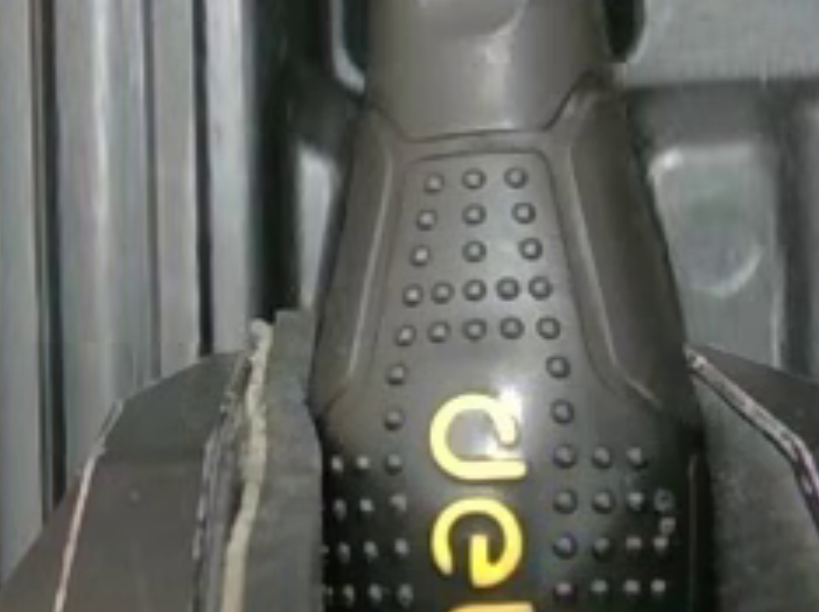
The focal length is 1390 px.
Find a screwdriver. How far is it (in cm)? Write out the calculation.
Location: (498, 382)
Endpoints: (330, 272), (662, 255)
Apparent size = √((662 − 330)² + (272 − 255)²) = 332 px
True size ≈ 2.0 cm
Depth = focal length × true size ÷ apparent size = 1390 × 2.0 ÷ 332 = 8.4 cm
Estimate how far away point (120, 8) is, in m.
0.103
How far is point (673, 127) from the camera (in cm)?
11.0
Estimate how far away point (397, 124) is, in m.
0.085
